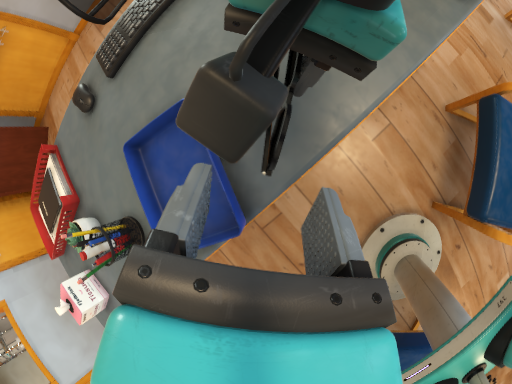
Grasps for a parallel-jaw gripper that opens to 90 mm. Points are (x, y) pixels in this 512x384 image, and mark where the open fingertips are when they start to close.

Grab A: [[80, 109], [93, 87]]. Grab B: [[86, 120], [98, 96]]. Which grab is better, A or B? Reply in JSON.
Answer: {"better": "A", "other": "slips"}

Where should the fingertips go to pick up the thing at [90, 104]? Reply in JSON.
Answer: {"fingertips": [[85, 117], [92, 85]]}

